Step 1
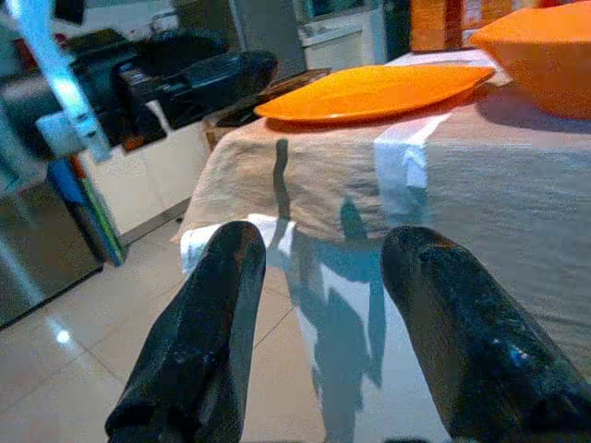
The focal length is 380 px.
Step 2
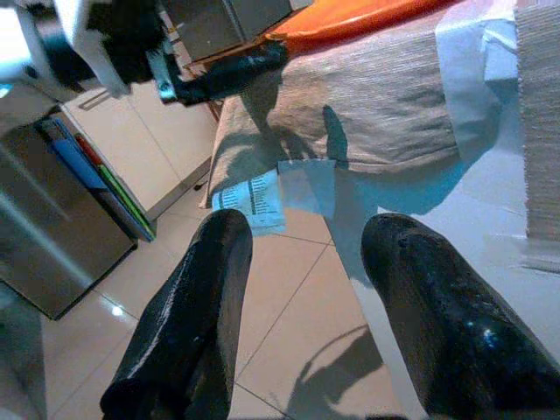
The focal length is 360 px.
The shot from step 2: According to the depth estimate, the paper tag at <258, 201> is 370 mm from the camera.
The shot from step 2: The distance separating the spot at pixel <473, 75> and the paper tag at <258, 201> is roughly 224 mm.
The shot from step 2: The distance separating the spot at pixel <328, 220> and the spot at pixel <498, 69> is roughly 238 mm.
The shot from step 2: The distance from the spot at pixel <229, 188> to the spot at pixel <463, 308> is 326 mm.
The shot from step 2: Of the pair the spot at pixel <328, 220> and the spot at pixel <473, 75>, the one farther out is the spot at pixel <328, 220>.
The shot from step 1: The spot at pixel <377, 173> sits 286 mm from the camera.
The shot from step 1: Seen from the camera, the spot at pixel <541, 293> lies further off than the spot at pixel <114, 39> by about 60 mm.
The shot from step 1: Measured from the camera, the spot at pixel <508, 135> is 227 mm away.
